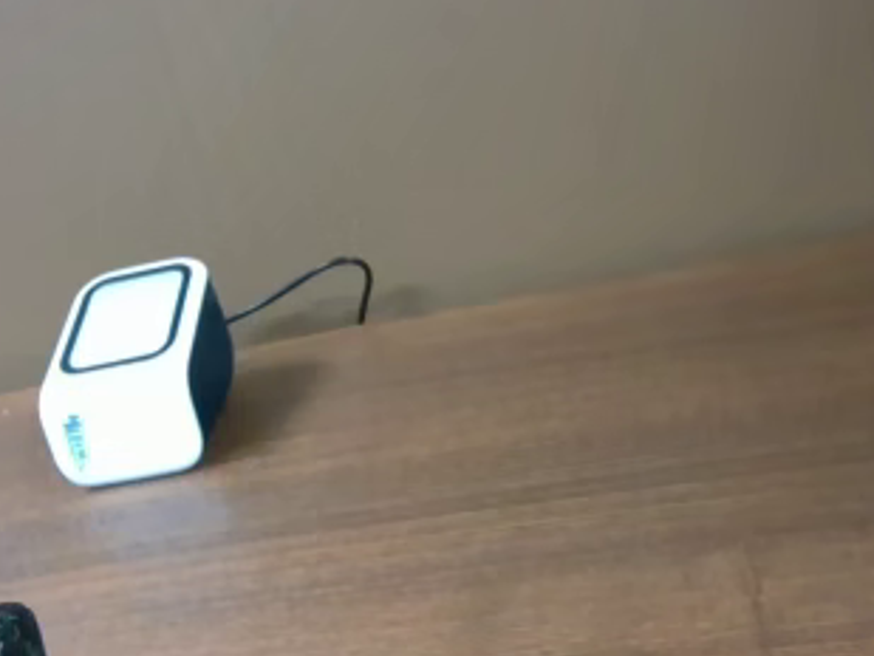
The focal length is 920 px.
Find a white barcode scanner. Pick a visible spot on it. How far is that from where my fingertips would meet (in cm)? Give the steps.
Where the fingertips would meet: at (487, 650), depth ≈ 9.5 cm
White barcode scanner: at (142, 360), depth ≈ 51.1 cm
Ahead = object depth - fingertip depth = 51.1 - 9.5 = 41.6 cm
Right of the fingertips ≈ -19.3 cm
Down from the fingertips ≈ -0.9 cm
Straight-line distance = sqrt(ahead^2 + right^2 + down^2) = sqrt(41.6^2 + (-19.3)^2 + (-0.9)^2) = 45.9 cm
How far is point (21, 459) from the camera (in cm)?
58.0
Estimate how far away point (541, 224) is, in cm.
63.6
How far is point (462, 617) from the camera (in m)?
0.37
